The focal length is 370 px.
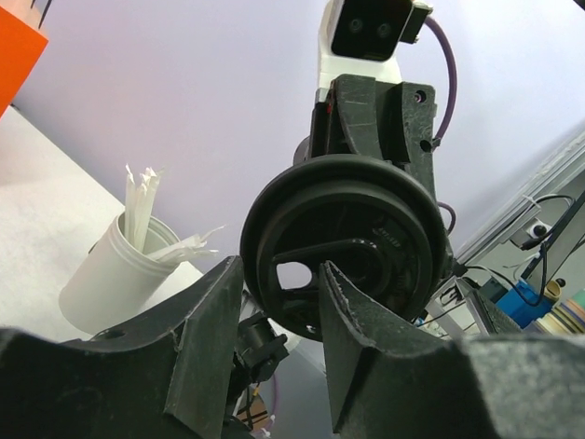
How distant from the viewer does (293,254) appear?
0.139 metres

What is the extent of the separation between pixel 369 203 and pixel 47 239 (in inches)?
24.09

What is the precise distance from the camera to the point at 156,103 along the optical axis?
819mm

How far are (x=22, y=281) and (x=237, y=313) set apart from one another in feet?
1.645

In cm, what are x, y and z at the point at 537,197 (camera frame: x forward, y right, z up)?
(74.2, 50.1, 4.6)

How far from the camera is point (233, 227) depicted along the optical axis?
866 millimetres

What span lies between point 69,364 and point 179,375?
1.20 inches

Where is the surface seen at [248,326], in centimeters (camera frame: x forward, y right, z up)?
(55.5, -6.7, -16.3)

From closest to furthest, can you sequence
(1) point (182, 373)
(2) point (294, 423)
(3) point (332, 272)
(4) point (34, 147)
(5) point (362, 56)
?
(1) point (182, 373) → (3) point (332, 272) → (5) point (362, 56) → (2) point (294, 423) → (4) point (34, 147)

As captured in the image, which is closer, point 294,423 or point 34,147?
point 294,423

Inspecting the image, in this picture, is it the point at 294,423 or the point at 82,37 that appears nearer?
the point at 294,423

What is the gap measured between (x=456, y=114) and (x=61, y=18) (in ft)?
2.870

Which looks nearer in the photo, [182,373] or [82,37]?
[182,373]

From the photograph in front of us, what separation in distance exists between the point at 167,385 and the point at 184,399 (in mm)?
12

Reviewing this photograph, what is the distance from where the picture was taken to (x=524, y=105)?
0.742 meters

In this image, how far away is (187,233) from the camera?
87.9 centimetres

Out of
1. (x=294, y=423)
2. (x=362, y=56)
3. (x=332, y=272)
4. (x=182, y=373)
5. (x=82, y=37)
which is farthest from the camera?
(x=82, y=37)

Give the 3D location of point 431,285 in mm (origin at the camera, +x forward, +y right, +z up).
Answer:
(153, 58, -28)

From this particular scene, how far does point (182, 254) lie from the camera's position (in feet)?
1.551

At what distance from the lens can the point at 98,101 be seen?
83.1 centimetres

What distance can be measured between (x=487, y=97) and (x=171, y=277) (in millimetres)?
742

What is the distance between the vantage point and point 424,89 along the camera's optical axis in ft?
0.720

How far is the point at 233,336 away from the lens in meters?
0.124
